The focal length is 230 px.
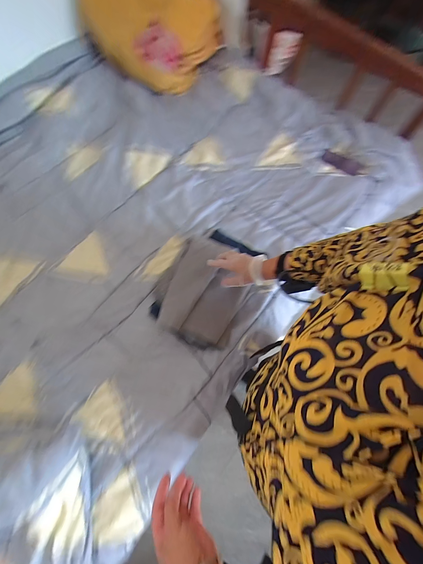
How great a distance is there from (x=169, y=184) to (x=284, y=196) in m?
0.421

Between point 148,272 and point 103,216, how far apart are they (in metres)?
0.280

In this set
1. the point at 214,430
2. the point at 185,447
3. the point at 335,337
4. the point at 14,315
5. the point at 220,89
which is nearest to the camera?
the point at 335,337

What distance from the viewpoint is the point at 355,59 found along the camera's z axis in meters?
0.771

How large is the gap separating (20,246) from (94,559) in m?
0.887

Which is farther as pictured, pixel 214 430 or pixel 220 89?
pixel 214 430

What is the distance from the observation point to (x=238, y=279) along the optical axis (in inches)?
23.29

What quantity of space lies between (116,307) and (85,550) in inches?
22.21

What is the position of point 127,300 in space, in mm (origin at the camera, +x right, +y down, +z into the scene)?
(-271, 61, 745)

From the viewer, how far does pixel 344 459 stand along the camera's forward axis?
0.497 ft

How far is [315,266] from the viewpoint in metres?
0.442

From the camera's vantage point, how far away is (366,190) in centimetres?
83.4

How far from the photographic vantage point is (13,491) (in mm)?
472

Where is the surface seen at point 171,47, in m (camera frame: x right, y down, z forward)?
(-0.142, -0.830, 0.822)

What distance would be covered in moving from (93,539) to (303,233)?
3.272 feet

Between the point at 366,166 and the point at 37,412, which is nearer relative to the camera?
the point at 37,412

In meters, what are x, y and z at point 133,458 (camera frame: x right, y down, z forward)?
(-0.201, 0.451, 0.595)

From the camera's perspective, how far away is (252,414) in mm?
342

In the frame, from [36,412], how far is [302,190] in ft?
3.534

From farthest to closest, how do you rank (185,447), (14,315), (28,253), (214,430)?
(214,430) → (28,253) → (14,315) → (185,447)

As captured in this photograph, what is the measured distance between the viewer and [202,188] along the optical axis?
2.816ft

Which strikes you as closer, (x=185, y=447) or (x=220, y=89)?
(x=185, y=447)

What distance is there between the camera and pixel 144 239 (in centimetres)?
79.6
